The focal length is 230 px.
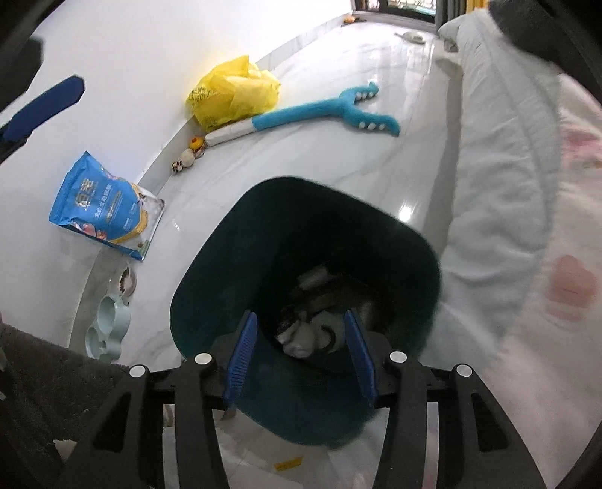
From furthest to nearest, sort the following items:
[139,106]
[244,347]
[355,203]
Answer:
[139,106] > [355,203] > [244,347]

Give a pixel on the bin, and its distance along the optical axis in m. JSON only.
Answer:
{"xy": [241, 240], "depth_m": 0.264}

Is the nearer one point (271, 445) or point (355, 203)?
point (355, 203)

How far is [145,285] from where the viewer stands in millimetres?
570

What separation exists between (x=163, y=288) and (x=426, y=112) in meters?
0.987

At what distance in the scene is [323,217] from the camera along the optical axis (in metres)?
0.268

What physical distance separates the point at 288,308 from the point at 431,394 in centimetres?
38.2

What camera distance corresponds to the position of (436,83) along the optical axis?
0.646m

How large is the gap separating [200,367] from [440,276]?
7.18 inches

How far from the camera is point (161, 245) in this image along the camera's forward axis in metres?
0.604

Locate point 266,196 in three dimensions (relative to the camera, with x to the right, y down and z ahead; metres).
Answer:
(-0.038, -0.063, 0.250)

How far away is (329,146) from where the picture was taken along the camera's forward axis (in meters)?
0.597

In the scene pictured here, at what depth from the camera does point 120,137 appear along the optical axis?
482 mm

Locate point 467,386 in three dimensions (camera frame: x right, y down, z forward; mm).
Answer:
(56, 45, 53)

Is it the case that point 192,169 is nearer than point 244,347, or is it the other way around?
point 244,347

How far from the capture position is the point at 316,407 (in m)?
0.219

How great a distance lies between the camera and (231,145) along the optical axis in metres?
0.684

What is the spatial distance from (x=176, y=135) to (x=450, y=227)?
839mm

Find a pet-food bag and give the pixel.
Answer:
(101, 206)
